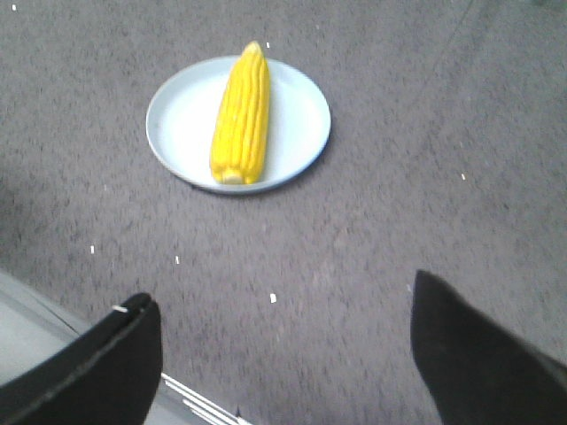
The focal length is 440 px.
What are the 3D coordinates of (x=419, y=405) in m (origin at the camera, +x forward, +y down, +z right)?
(0.315, 0.145, 0.099)

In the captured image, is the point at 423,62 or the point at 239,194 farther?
the point at 423,62

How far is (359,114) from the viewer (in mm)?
475

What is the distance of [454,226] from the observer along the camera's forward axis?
399 mm

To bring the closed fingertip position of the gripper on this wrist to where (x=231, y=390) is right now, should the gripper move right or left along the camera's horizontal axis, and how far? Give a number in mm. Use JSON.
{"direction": "left", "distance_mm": 38}

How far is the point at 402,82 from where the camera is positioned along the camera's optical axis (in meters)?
0.51

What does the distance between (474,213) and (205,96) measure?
299 millimetres

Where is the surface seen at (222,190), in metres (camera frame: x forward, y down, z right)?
(0.397, -0.010, -0.053)

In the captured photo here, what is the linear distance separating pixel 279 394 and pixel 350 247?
0.14 m

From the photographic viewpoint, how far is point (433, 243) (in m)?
0.39

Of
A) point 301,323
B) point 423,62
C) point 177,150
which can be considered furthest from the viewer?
point 423,62

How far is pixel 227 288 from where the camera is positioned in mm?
360

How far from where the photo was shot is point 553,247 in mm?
390

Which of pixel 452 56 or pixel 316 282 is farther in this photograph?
pixel 452 56

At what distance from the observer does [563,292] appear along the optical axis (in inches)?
14.40

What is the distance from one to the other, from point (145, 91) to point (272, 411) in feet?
1.16

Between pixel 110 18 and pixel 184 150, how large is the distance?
0.25 metres

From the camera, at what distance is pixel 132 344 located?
3.79 inches

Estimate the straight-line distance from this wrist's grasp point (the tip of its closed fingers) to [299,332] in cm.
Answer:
23.5

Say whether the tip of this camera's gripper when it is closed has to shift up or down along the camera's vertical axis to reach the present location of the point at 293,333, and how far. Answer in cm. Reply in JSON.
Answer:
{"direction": "down", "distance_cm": 7.0}

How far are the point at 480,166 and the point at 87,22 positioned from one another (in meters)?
0.49

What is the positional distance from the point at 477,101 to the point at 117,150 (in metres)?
0.39

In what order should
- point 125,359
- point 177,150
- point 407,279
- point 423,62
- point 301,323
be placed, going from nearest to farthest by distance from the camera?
point 125,359 → point 301,323 → point 407,279 → point 177,150 → point 423,62

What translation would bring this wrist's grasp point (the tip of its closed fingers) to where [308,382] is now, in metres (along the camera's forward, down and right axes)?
(0.205, 0.100, 0.018)

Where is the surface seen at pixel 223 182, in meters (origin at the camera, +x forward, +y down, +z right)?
(0.393, -0.018, -0.051)

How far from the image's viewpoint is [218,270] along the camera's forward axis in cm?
36.8
